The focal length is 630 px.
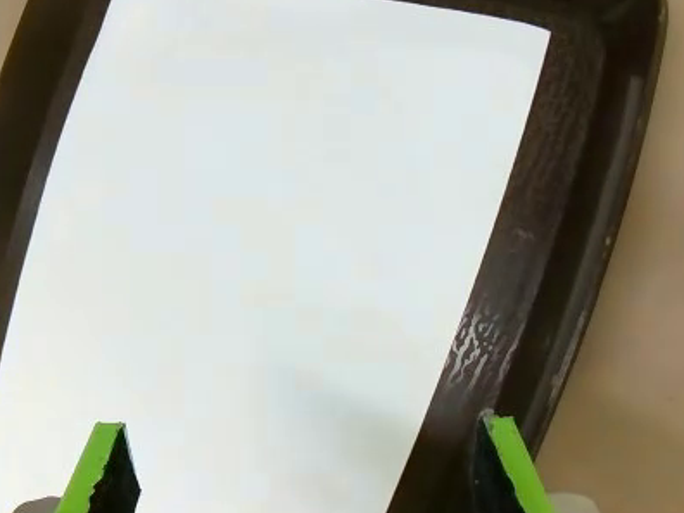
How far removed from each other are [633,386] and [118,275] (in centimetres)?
20.4

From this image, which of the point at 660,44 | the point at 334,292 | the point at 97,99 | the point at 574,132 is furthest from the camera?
the point at 97,99

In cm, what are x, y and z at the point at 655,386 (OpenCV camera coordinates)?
(9.9, 4.1, 17.6)

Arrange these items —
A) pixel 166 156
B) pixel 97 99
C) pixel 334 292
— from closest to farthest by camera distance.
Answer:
1. pixel 334 292
2. pixel 166 156
3. pixel 97 99

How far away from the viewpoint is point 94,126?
0.268 meters

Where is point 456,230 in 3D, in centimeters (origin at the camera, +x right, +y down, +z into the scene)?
(3.7, -0.8, 19.9)

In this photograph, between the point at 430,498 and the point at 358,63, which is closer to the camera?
the point at 430,498

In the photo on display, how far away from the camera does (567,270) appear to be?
180mm

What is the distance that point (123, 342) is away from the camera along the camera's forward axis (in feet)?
0.822

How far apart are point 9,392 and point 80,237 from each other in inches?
3.68

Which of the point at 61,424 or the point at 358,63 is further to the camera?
the point at 61,424

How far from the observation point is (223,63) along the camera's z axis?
0.241 metres

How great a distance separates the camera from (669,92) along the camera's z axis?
18.1 centimetres

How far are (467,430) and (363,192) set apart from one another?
87 millimetres

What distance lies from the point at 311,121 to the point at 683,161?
0.130 metres

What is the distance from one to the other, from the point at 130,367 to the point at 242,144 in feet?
0.340

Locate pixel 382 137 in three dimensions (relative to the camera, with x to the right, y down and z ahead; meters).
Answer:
(0.014, -0.041, 0.211)

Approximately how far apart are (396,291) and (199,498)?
0.375 feet

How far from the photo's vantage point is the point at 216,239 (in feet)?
0.771

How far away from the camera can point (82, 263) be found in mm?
264

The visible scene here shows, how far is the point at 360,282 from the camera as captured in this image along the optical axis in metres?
0.210

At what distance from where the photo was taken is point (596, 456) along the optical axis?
0.181m

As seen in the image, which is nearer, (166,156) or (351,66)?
(351,66)
